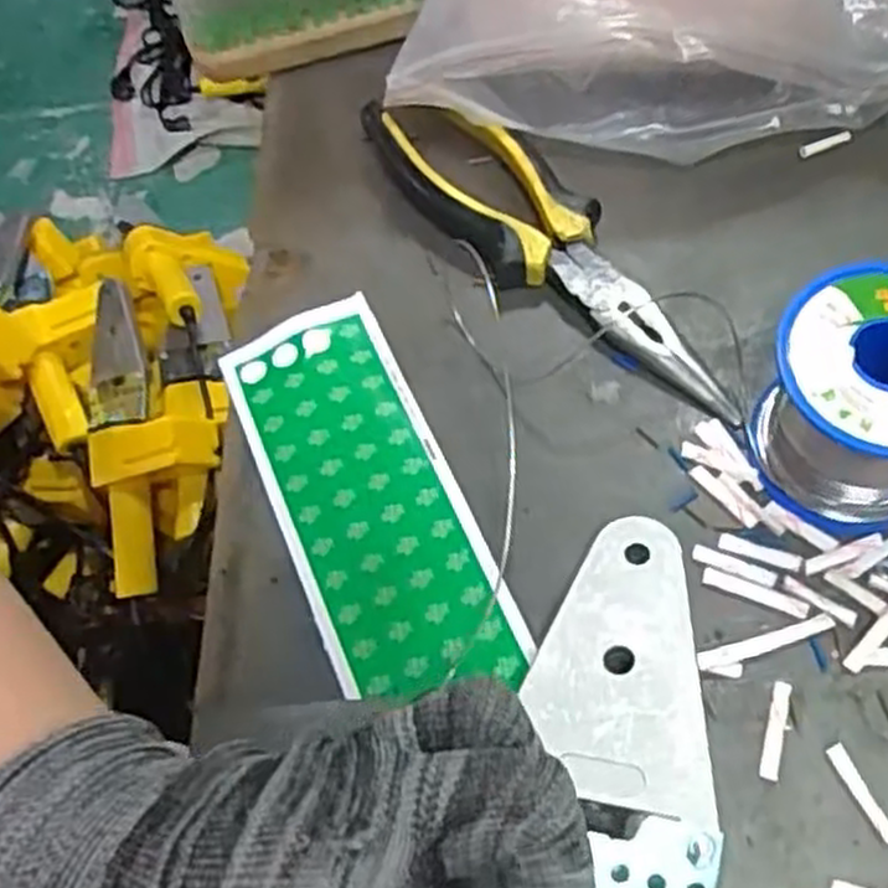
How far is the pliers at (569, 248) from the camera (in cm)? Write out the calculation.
Opposite edges: (369, 103), (739, 427)
Actual size across the line of sight ≈ 19.0 cm
Apparent size = √((739 − 369)² + (427 − 103)²) = 492 px
Focal length ≈ 950 px
Distance = focal length × actual size / apparent size = 950 × 19.0 / 492 = 36.7 cm
